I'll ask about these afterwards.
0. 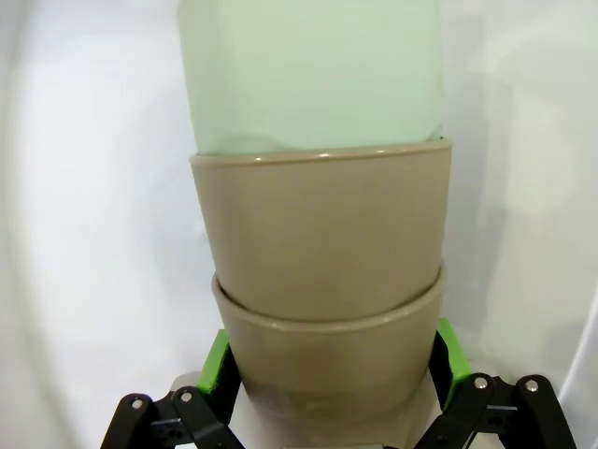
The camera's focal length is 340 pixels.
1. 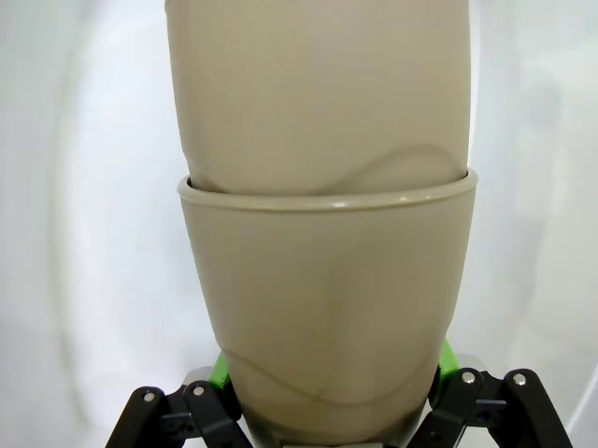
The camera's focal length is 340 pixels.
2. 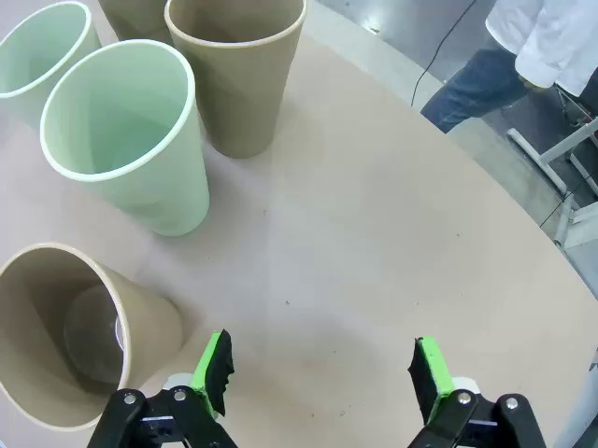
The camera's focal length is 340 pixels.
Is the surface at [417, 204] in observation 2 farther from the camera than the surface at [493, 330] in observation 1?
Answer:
Yes
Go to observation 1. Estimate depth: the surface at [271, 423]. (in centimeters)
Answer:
Roughly 8.9 centimetres
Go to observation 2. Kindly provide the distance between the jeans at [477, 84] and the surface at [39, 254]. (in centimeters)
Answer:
Roughly 101.2 centimetres
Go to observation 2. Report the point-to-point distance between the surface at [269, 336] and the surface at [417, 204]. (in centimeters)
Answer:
Roughly 19.2 centimetres
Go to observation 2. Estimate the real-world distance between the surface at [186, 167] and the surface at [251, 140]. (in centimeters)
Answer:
Roughly 11.4 centimetres
